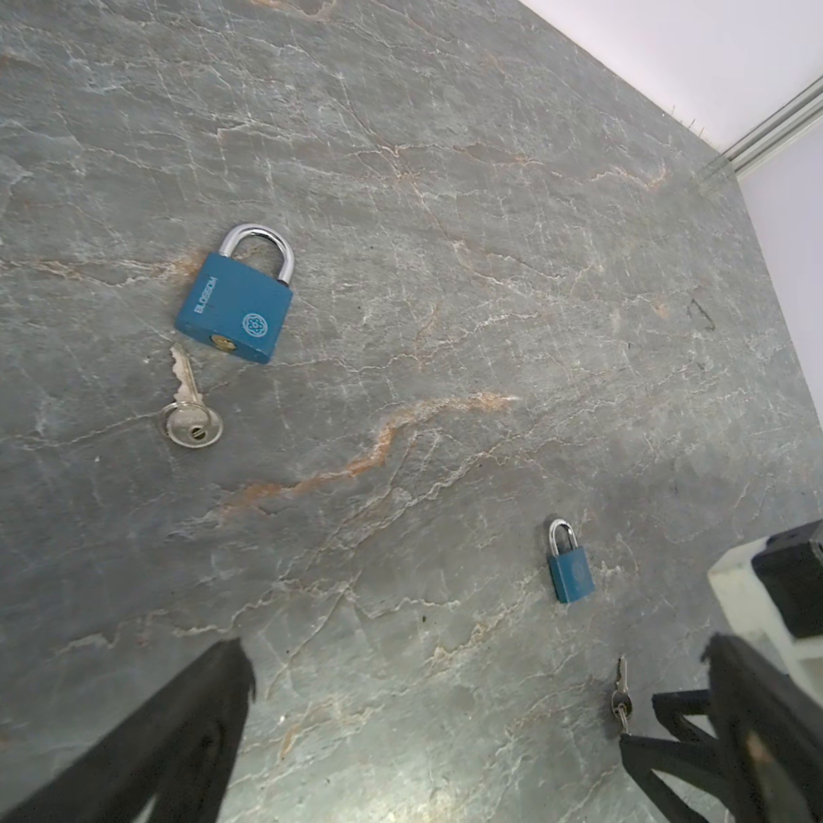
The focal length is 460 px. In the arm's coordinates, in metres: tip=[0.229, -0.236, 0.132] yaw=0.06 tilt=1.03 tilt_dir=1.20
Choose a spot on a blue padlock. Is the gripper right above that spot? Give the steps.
Blue padlock: at (235, 306)
Spot straight below the gripper: (290, 653)
Gap right in the image: about -0.047 m
Gap up in the image: about 0.126 m
Image right, in the arm's axes = (cos(yaw), sin(yaw)) = (cos(0.06), sin(0.06)) = (0.998, 0.060)
Image up, in the arm's axes = (-sin(yaw), cos(yaw)) = (-0.060, 0.998)
Move = gap right * image right + gap up * image up = -0.047 * (0.998, 0.060) + 0.126 * (-0.060, 0.998) = (-0.054, 0.123) m
New position = tip + move = (0.229, -0.236) + (-0.054, 0.123) = (0.175, -0.113) m
Distance to move = sqrt((-0.054)^2 + 0.123^2) = 0.134 m
Lined up (within 0.02 m)? 0.134 >= 0.02, so no
